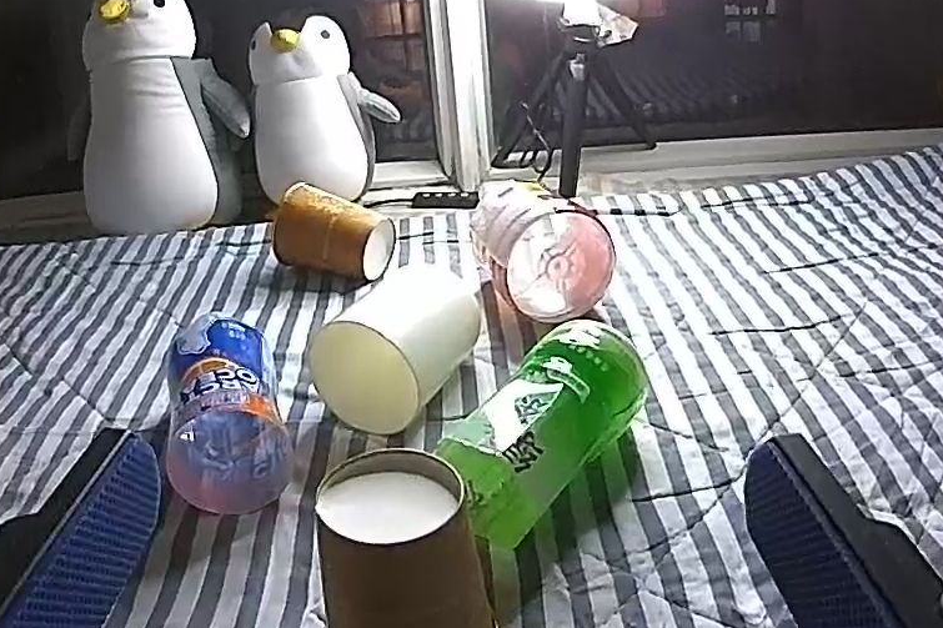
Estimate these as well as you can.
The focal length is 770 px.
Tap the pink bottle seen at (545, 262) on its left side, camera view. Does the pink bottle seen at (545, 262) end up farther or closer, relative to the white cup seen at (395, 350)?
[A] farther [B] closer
A
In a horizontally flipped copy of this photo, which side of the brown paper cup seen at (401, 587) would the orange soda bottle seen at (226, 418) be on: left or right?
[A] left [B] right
B
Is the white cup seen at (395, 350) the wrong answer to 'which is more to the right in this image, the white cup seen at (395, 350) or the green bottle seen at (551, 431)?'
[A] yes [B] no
A
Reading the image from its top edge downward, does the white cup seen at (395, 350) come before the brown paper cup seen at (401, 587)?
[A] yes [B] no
A
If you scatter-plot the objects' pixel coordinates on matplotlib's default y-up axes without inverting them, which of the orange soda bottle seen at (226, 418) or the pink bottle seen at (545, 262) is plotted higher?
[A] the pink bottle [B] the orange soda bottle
B
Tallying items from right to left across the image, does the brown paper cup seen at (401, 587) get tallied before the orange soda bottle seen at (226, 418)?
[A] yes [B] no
A
